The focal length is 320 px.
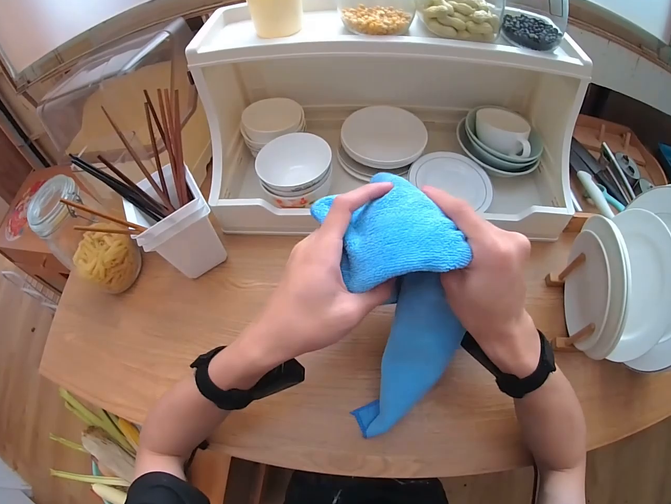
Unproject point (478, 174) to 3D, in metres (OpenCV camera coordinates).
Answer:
(0.236, -0.123, 0.477)

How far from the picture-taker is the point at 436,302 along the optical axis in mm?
278

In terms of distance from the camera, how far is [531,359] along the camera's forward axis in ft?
0.735

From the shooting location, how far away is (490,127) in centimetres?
47.7

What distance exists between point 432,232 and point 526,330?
0.123 metres

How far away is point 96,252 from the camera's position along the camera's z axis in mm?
395

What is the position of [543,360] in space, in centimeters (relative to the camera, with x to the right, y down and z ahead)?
(18.1, 9.4, 22.2)

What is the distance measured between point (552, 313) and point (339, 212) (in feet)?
1.296

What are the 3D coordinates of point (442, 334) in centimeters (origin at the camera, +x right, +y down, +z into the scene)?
(10.4, 7.9, 29.1)

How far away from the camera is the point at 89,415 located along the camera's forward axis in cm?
48.8

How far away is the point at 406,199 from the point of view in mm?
234

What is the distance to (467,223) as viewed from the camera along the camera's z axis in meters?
0.213

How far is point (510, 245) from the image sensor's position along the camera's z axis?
0.199 metres

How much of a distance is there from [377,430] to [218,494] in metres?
0.525

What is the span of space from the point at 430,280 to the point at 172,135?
0.347m

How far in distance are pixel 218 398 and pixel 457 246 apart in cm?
23.5

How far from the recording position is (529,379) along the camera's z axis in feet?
0.754
